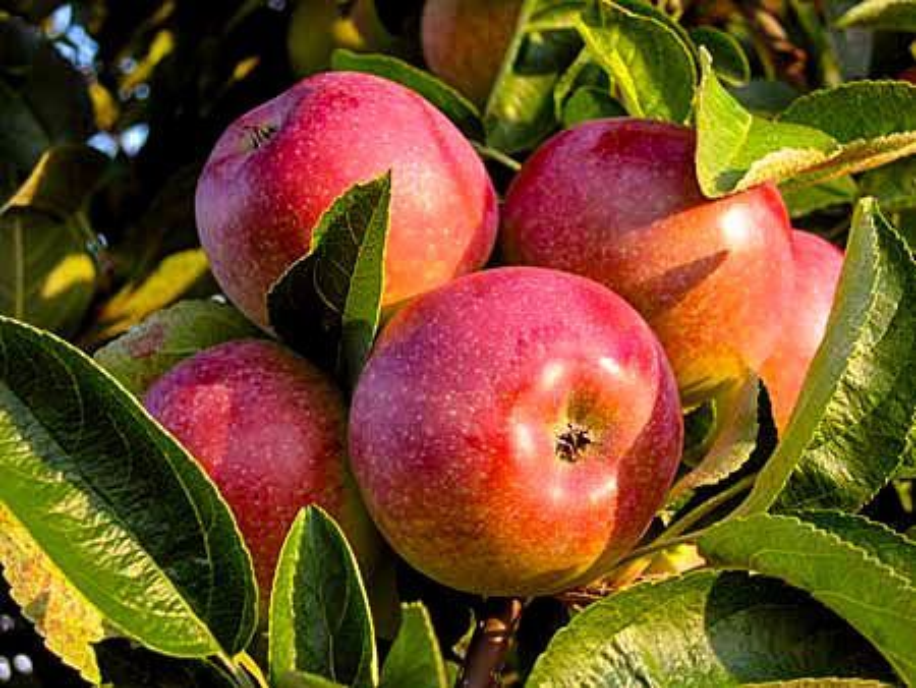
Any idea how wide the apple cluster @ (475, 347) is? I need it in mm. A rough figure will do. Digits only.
163

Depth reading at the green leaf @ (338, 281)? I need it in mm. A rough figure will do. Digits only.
518

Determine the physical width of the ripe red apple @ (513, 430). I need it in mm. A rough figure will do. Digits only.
75

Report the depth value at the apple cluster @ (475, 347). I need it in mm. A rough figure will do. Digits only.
497

